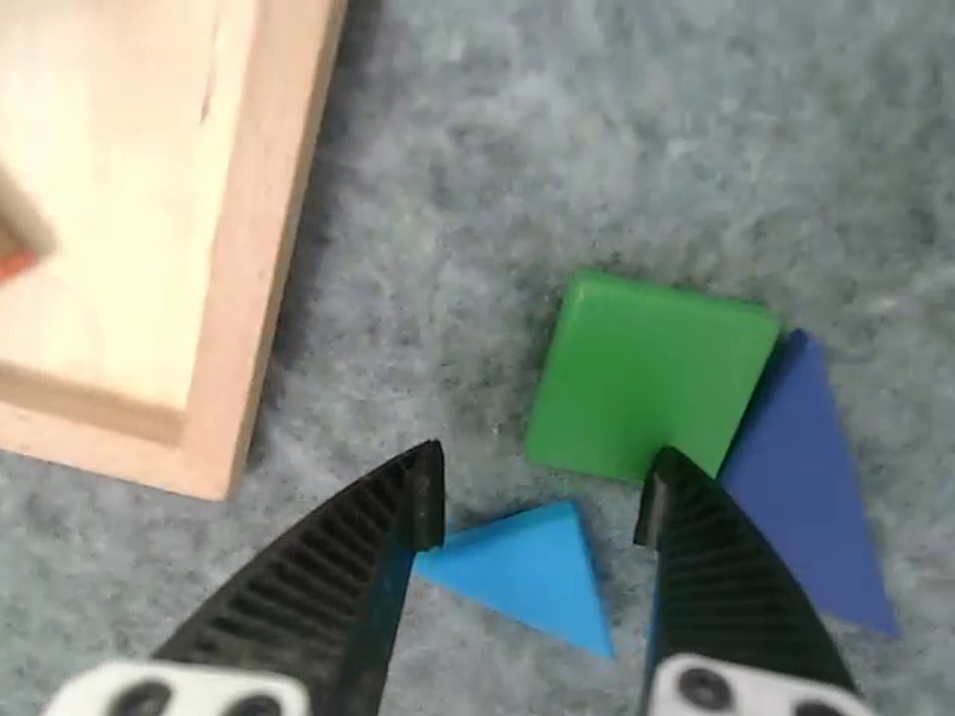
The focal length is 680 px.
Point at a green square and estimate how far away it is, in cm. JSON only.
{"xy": [649, 375], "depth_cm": 11.3}
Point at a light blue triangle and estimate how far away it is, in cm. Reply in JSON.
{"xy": [531, 567], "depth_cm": 13.1}
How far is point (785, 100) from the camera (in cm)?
10.4
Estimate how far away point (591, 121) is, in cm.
10.6
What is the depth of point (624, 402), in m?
0.12
